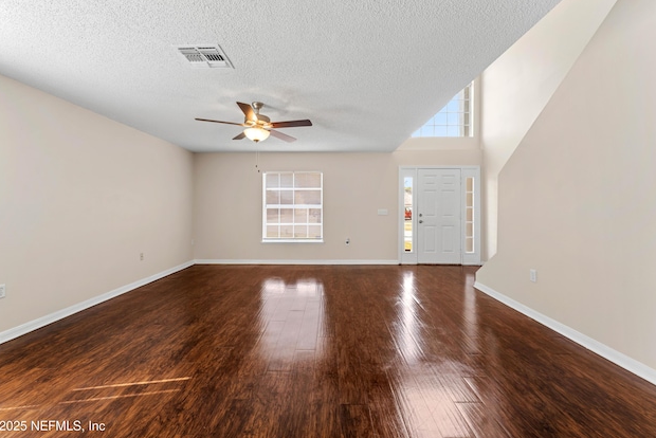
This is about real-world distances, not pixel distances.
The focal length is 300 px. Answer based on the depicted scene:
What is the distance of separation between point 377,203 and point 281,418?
4.96m

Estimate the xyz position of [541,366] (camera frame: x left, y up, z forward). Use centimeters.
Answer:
(-154, -107, 213)

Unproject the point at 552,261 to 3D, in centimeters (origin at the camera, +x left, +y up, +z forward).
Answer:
(-219, -42, 289)

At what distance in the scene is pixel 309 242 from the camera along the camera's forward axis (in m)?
6.18

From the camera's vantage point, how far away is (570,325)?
8.68 ft

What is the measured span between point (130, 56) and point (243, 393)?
102 inches

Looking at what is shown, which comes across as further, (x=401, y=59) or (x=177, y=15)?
(x=401, y=59)

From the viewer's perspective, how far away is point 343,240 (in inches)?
243

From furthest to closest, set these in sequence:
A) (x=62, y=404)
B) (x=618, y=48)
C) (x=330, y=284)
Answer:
(x=330, y=284)
(x=618, y=48)
(x=62, y=404)

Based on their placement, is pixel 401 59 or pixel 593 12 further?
pixel 593 12

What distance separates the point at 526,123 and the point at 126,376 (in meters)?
5.86

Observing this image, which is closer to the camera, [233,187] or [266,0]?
[266,0]

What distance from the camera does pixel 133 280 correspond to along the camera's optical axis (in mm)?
4340

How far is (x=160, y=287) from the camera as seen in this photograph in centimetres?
438

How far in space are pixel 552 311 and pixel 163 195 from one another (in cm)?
563

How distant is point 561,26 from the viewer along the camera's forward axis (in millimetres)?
3360

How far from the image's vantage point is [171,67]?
8.08 ft

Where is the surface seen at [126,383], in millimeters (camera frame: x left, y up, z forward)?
(1303, -1065, 1901)

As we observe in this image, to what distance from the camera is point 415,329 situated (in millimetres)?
2794

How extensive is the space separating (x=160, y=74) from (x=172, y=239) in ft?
11.7

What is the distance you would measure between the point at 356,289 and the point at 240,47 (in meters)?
3.24

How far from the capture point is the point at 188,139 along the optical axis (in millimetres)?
4961

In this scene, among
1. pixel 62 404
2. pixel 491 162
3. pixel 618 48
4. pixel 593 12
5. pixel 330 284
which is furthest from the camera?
pixel 491 162
